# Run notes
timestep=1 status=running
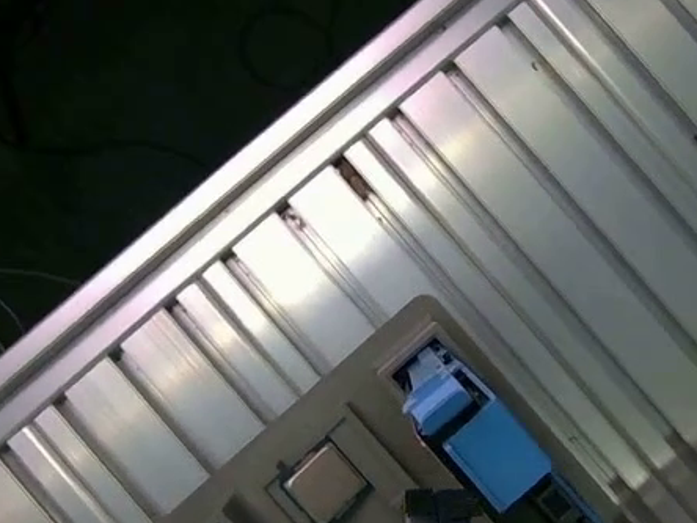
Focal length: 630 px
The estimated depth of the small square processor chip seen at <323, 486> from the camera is 12.5in.
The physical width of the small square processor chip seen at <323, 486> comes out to 1.3in.
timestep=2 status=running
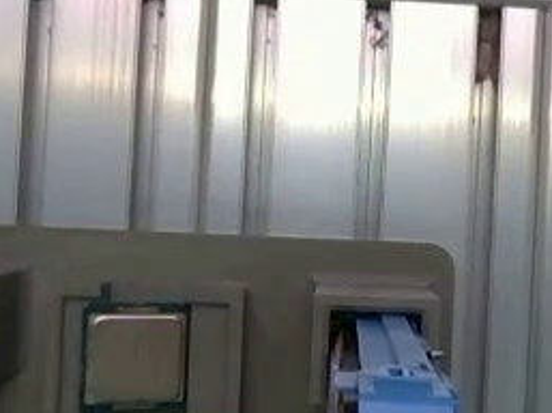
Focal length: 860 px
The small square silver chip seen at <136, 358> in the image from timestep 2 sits 11.1in from the camera.
